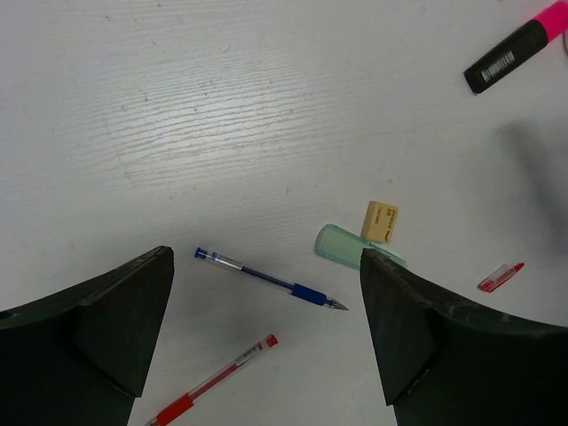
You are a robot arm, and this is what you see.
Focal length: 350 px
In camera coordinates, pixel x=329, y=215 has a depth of 0.291m.
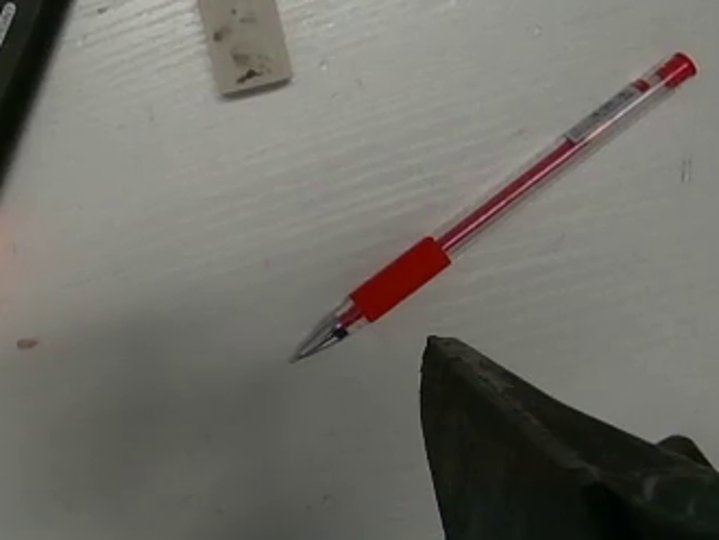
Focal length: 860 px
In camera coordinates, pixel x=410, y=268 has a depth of 0.255m.
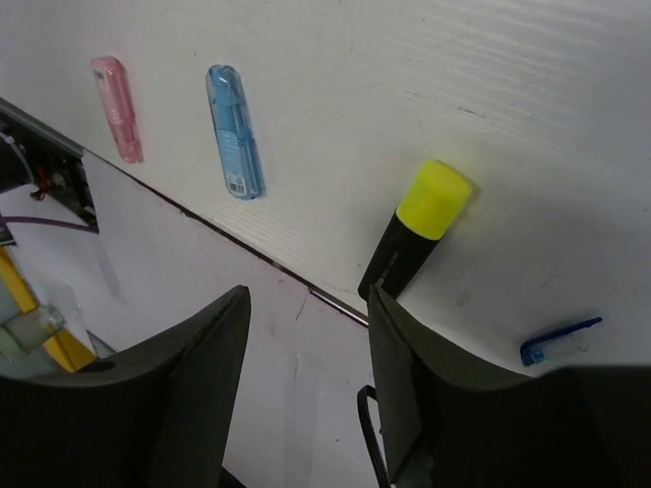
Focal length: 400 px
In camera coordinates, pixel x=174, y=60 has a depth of 0.259m.
